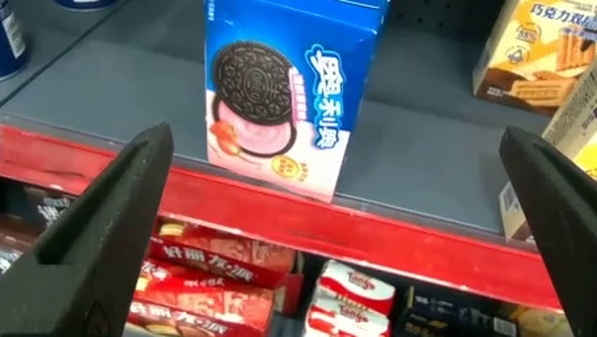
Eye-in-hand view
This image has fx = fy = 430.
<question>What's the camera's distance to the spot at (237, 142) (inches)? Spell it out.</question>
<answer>Twelve inches</answer>
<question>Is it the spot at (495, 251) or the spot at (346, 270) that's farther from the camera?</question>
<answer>The spot at (346, 270)</answer>
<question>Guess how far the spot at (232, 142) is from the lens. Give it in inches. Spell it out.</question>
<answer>Twelve inches</answer>
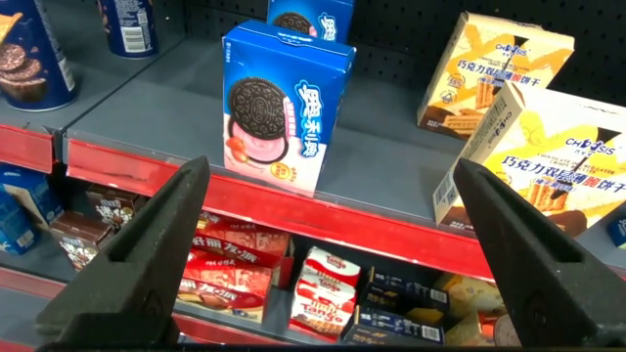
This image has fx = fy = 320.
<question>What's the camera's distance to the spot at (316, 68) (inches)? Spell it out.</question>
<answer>Nine inches</answer>
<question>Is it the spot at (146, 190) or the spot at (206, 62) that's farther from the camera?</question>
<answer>The spot at (206, 62)</answer>
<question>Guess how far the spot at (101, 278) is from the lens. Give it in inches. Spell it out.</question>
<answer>Three inches</answer>
